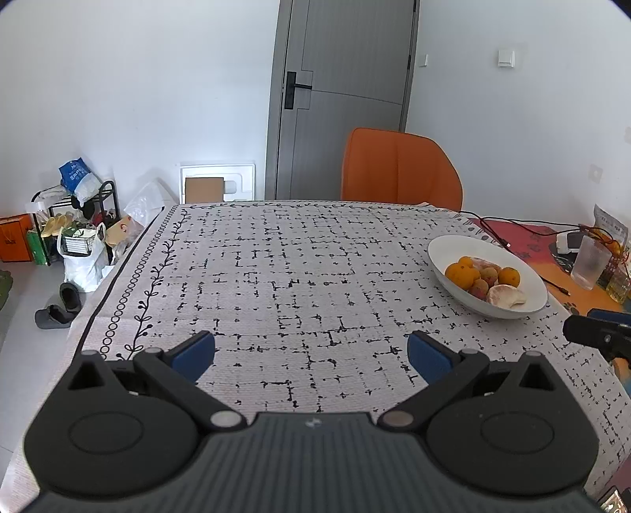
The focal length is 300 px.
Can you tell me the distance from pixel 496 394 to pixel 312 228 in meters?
0.458

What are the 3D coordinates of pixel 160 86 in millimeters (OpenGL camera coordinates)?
(-901, 1046, -1325)

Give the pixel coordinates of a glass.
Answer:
(592, 266)

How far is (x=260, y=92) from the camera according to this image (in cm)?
148.9

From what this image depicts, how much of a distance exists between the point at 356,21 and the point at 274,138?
3.064ft

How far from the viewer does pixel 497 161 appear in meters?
1.034

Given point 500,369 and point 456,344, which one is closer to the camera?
point 500,369

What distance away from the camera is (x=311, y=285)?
1.202 ft

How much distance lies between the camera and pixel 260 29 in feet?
4.174

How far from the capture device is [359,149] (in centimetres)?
82.2

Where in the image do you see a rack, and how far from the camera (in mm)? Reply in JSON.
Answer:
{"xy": [106, 192], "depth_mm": 1454}

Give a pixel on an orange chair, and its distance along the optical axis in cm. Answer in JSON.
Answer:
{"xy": [400, 168], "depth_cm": 92.8}

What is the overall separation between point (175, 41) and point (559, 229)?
6.816ft

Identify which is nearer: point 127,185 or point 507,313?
point 507,313

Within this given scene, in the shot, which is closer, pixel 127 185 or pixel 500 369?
pixel 500 369

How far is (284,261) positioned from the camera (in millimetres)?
400

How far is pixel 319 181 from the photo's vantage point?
183.8cm

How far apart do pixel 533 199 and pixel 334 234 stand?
35.87 inches

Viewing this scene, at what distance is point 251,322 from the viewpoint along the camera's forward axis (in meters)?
0.300

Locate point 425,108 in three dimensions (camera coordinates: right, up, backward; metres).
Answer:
(0.675, 0.931, -1.496)
